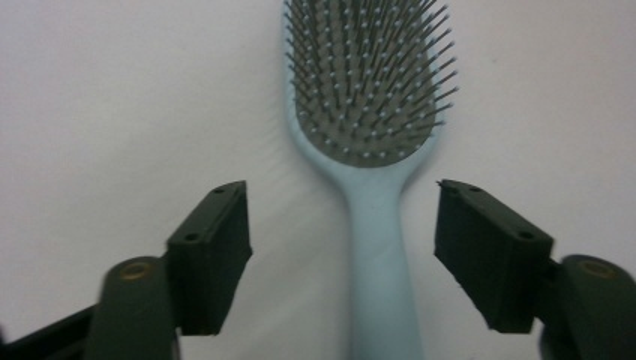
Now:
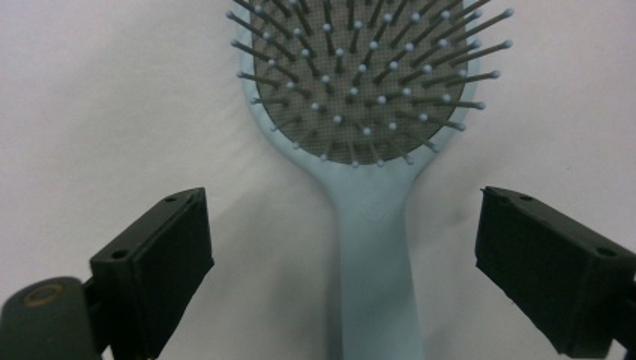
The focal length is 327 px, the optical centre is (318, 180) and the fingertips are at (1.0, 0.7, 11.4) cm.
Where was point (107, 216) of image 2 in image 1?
[167, 213]
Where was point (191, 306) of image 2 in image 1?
[238, 290]
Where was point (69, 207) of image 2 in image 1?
[138, 206]
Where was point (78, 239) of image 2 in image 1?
[141, 231]
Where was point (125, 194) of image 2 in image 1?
[183, 195]
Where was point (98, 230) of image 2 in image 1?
[159, 225]
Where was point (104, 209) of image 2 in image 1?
[166, 207]
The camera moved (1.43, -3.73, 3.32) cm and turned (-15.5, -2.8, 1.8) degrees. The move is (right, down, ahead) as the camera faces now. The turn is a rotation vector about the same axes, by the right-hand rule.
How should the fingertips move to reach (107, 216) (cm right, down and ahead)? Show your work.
In image 1: (167, 213)
Lens distortion: small
Without the rotation = (167, 213) rotated by (15.5, 2.8, -1.8) degrees = (185, 129)
Parallax in y = 129 - 216 = -87 px
Pixels from centre = 129 - 180 = -51 px
Depth = (focal length * move down - pixels from centre * move ahead) / parallax = (327 * (-3.73) - (-51) * 3.32) / (-87) = (-1219.71 - (-169.32)) / (-87) = -1050.39 / (-87) = 12.1 cm
Right of the camera = (x - centre x) * depth / focal length = (107 - 318) * 12.1 / 327 = -7.8 cm
Down from the camera = (y - centre y) * depth / focal length = (216 - 180) * 12.1 / 327 = 1.3 cm
From the fingertips = (right, down, depth) - fingertips = (-7.8, 1.3, 12.1) - (1.0, 0.7, 11.4) = (-8.8, 0.6, 0.7) cm
Between the fingers? no
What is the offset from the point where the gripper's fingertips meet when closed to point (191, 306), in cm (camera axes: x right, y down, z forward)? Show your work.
In image 1: (238, 290)
Lens distortion: small
Without the rotation = (238, 290) rotated by (15.5, 2.8, -1.8) degrees = (260, 199)
Parallax in y = 199 - 306 = -107 px
Pixels from centre = 199 - 180 = 19 px
Depth = (focal length * move down - pixels from centre * move ahead) / parallax = (327 * (-3.73) - 19 * 3.32) / (-107) = (-1219.71 - 63.08) / (-107) = -1282.79 / (-107) = 12.0 cm
Right of the camera = (x - centre x) * depth / focal length = (191 - 318) * 12.0 / 327 = -4.7 cm
Down from the camera = (y - centre y) * depth / focal length = (306 - 180) * 12.0 / 327 = 4.6 cm
From the fingertips = (right, down, depth) - fingertips = (-4.7, 4.6, 12.0) - (1.0, 0.7, 11.4) = (-5.7, 3.9, 0.6) cm
Between the fingers? no
